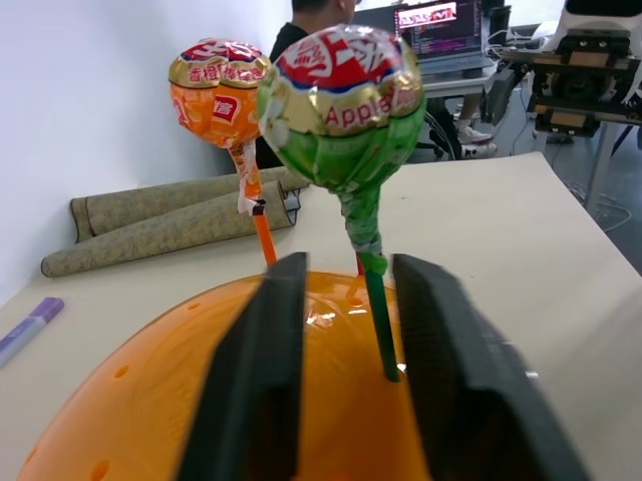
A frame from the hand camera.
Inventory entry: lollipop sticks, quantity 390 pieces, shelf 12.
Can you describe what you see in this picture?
Your dark gripper fingers are around the stick of a green apple lollipop standing in a shiny orange dome with holes, with another lollipop, a rolled mat and a pen on the table and a person by a laptop in the background.
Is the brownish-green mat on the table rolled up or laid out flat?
Rolled up
Hey, which is nearer the camera, point (368, 173) or point (104, 204)?
Point (368, 173)
Is it the case that the green lollipop near (346, 111) is closer to the camera than point (103, 228)? Answer yes or no.
Yes
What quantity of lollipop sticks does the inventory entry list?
The entry lists 390 pieces.
